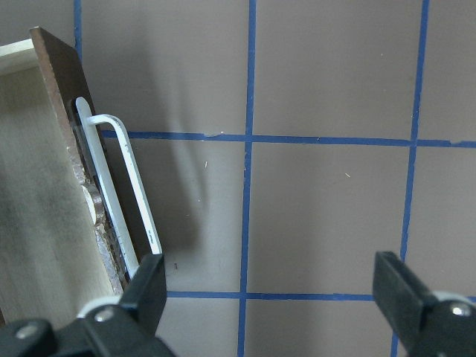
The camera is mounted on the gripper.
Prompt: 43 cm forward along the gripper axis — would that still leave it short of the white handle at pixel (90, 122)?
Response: No.

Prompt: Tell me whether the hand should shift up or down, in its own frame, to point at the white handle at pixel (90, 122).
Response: Up.

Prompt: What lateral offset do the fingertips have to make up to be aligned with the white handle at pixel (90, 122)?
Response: Left 16.2 cm.

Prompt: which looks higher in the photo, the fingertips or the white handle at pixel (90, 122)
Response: The white handle at pixel (90, 122).

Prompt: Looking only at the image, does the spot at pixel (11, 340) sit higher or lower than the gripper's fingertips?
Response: Lower.

